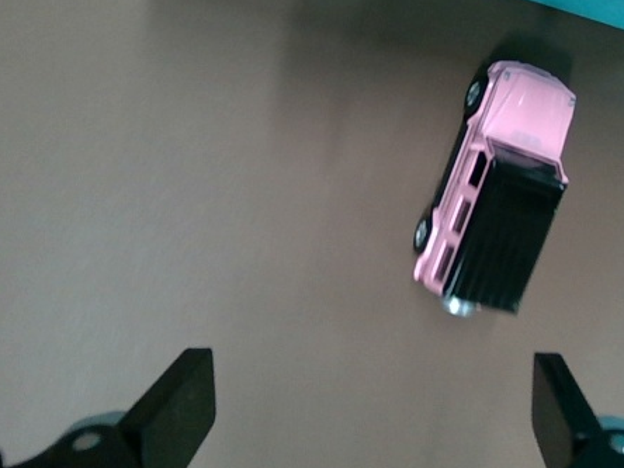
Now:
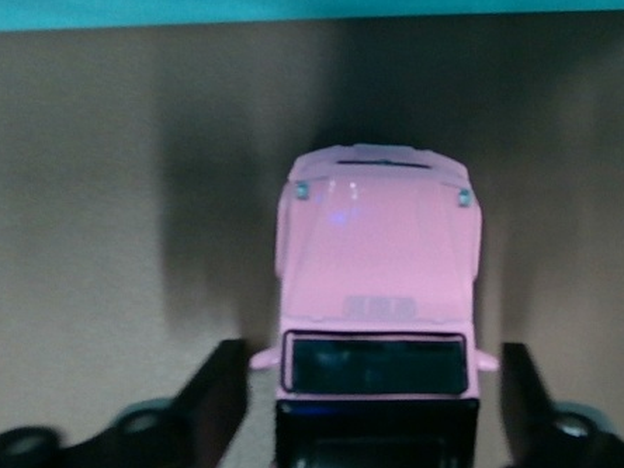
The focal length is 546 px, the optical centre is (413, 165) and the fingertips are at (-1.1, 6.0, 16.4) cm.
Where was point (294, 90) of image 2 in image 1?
[496, 27]
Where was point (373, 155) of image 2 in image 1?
[535, 70]
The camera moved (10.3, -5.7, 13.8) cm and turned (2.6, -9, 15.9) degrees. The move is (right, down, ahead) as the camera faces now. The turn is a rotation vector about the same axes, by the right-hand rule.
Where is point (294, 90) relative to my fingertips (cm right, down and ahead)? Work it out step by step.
In image 1: (496, 27)
Lens distortion: small
With the camera's turn undone = (496, 27) rotated by (-2.6, 9, -15.9) degrees = (545, 19)
Shift in x = 545 - 294 = 251 px
Pixels from centre = 545 - 413 = 132 px
Depth = (focal length * move right - pixels from centre * move ahead) / shift = (546 * 10.3 - 132 * 13.8) / 251 = (5623.8 - 1821.6) / 251 = 3802.2 / 251 = 15.1 cm
Right of the camera = (x - centre x) * depth / focal length = (294 - 413) * 15.1 / 546 = -3.3 cm
Down from the camera = (y - centre y) * depth / focal length = (90 - 165) * 15.1 / 546 = -2.1 cm
Offset = (right, down, depth) - fingertips = (-3.3, -2.1, 15.1) - (-1.1, 6.0, 16.4) = (-2.2, -8.1, -1.3) cm
If I closed now, would that point be between the fingertips? no
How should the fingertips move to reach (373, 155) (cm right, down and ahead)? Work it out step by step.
In image 1: (535, 70)
Lens distortion: small
With the camera's turn undone = (535, 70) rotated by (-2.6, 9, -15.9) degrees = (597, 49)
Shift in x = 597 - 373 = 224 px
Pixels from centre = 597 - 413 = 184 px
Depth = (focal length * move right - pixels from centre * move ahead) / shift = (546 * 10.3 - 184 * 13.8) / 224 = (5623.8 - 2539.2) / 224 = 3084.6 / 224 = 13.8 cm
Right of the camera = (x - centre x) * depth / focal length = (373 - 413) * 13.8 / 546 = -1.0 cm
Down from the camera = (y - centre y) * depth / focal length = (155 - 165) * 13.8 / 546 = -0.3 cm
Offset = (right, down, depth) - fingertips = (-1.0, -0.3, 13.8) - (-1.1, 6.0, 16.4) = (0.1, -6.3, -2.6) cm
If I closed now, would that point be between the fingertips? no
